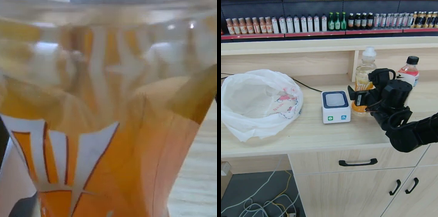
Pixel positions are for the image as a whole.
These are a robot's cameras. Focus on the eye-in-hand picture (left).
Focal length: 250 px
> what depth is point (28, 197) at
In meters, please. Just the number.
0.162
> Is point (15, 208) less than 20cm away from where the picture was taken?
yep
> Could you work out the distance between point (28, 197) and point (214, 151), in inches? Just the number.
6.1
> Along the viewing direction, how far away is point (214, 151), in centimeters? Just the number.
21.8
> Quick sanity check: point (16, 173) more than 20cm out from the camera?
nope
